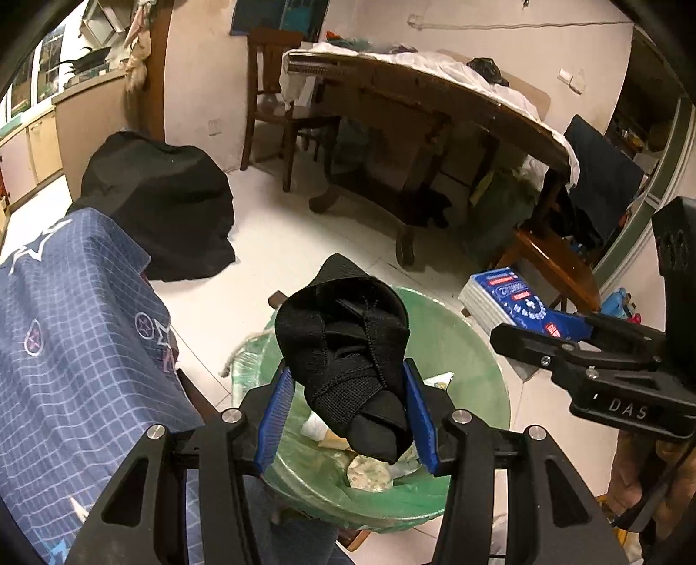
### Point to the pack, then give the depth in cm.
(509, 304), 13.8 cm

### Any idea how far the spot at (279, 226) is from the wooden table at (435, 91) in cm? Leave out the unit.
87.0

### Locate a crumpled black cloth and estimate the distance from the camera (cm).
(348, 343), 10.3 cm

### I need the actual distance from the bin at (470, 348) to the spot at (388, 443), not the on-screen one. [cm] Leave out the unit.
22.3

